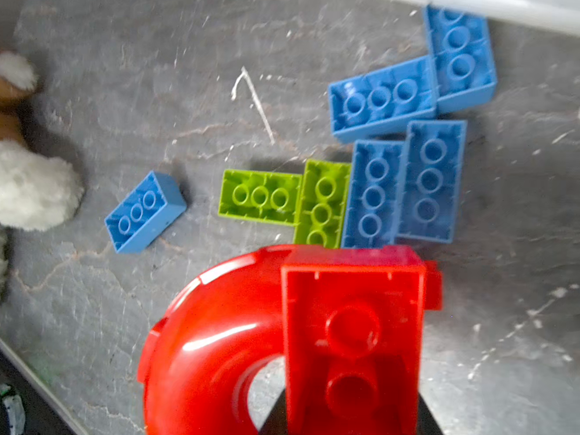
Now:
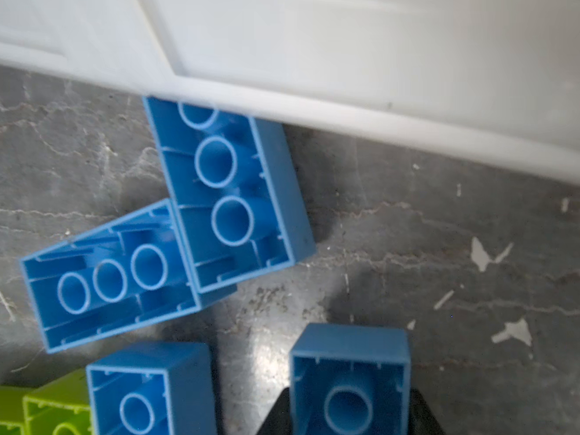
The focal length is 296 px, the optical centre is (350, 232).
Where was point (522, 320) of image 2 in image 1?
out of view
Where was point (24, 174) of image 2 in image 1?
[306, 59]
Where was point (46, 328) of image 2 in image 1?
[333, 121]
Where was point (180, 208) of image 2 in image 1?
[434, 59]
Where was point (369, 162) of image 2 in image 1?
[526, 62]
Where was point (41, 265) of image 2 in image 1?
[335, 91]
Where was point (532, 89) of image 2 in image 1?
out of view
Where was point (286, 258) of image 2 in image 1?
[486, 88]
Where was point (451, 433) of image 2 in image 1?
[552, 215]
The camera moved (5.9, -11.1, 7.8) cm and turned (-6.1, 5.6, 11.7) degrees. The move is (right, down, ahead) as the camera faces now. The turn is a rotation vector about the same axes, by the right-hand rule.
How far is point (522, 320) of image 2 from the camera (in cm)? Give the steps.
Same point in image 1: out of view, so can't triangulate
Depth by eye ~ 9.0 cm
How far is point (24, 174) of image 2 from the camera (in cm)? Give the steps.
Same point in image 1: (306, 59)
Lens distortion: small, but non-square pixels can throw off triangulation
Depth by eye ~ 12.7 cm
